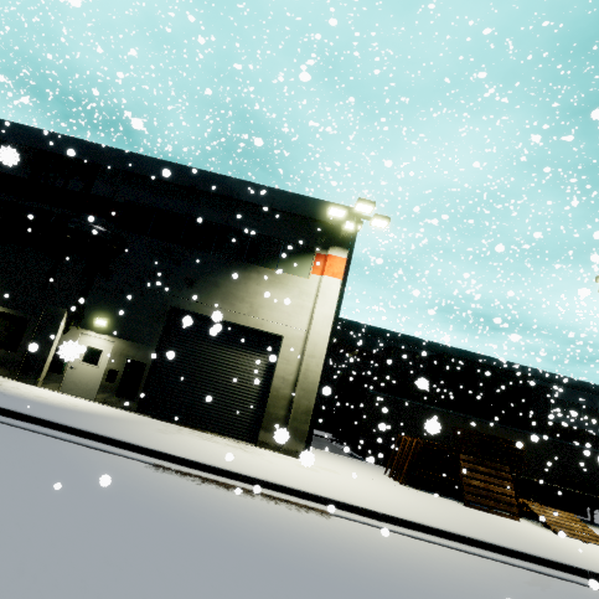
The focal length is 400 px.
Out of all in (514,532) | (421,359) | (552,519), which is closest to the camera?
(514,532)

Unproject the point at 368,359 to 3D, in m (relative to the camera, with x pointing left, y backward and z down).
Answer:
(-6.52, -39.53, 5.75)

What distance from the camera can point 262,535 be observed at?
6653 millimetres

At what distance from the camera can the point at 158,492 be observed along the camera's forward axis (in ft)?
23.5

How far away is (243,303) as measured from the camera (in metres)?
17.0

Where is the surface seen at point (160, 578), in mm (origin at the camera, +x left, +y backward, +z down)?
(1556, -4311, 3086)

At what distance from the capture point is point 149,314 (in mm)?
16370

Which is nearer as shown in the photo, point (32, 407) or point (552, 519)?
point (32, 407)

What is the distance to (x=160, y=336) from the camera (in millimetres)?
16187

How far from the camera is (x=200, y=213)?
17614 mm

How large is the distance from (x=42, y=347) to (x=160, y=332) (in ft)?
15.6

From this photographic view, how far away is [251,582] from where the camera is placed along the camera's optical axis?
4.91 meters

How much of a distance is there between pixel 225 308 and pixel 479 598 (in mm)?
12556

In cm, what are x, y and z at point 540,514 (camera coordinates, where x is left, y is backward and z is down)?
(-855, -1532, 771)

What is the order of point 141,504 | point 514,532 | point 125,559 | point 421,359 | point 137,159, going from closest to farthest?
point 125,559, point 141,504, point 514,532, point 137,159, point 421,359

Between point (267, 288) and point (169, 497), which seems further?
point (267, 288)

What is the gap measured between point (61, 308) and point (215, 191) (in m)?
8.31

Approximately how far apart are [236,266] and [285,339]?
3877 mm

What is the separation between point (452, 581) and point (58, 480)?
22.7ft

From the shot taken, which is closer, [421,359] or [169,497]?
[169,497]

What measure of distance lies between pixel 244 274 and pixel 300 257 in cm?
264

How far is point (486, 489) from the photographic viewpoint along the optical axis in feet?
50.6

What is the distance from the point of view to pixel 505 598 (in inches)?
284
